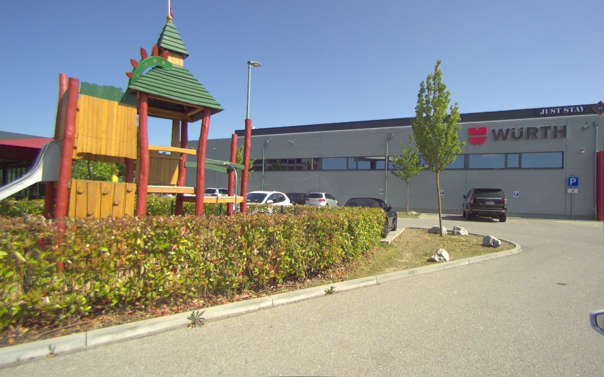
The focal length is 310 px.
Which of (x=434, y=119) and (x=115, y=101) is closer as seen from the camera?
(x=115, y=101)

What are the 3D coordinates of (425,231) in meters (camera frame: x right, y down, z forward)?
(4.56, 1.48, 11.62)

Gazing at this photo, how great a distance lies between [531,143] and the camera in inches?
868

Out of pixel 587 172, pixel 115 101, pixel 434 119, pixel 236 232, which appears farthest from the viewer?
pixel 587 172

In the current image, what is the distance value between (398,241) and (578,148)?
19.8 meters

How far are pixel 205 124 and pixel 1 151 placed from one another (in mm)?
10204

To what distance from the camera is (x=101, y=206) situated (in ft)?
18.7

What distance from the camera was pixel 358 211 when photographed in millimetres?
6671

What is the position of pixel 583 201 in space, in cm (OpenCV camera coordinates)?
(1878, 67, 2084)

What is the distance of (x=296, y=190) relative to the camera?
2921 cm

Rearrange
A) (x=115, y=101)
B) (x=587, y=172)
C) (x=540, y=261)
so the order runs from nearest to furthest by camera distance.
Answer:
(x=115, y=101) < (x=540, y=261) < (x=587, y=172)

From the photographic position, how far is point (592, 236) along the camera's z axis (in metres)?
11.6

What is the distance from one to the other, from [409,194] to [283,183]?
38.4 ft

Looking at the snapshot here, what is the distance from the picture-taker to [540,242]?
993 centimetres

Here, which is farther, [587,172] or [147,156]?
[587,172]

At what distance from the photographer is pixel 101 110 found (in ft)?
18.6

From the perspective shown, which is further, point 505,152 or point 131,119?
point 505,152

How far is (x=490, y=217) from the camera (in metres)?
19.2

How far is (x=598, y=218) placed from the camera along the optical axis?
1935 centimetres

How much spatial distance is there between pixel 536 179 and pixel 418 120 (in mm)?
16168

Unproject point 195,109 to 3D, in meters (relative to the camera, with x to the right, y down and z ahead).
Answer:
(-2.77, -1.98, 7.88)

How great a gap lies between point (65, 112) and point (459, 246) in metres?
9.50

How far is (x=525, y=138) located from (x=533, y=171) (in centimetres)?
229
